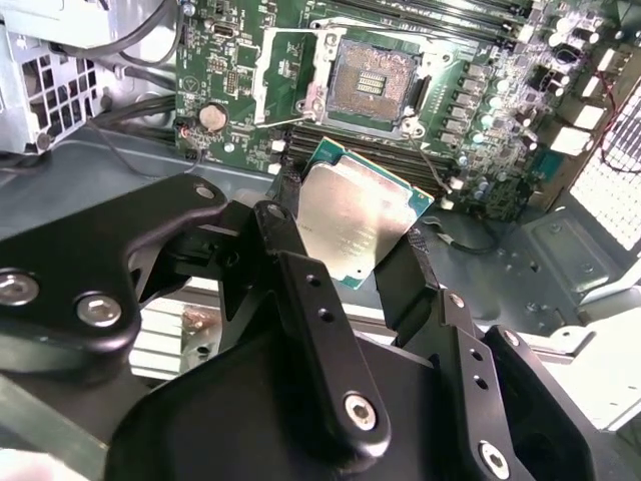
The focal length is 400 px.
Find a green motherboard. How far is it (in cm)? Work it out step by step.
Pixel: (468, 85)
Opposite edges: (177, 109), (606, 109)
Size in the image = 606 − 177 = 429 px
Real size ≈ 31.2 cm
Depth = focal length × real size ÷ size in the image = 400 × 31.2 ÷ 429 = 29.1 cm
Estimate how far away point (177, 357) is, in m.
0.52
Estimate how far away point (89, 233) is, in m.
0.08
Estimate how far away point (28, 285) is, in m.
0.06
